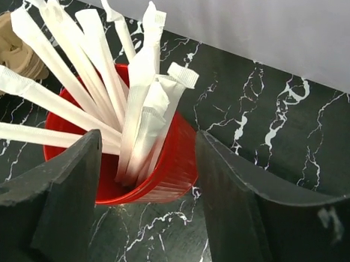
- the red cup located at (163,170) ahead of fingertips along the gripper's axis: 0.6 in
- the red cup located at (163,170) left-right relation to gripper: right
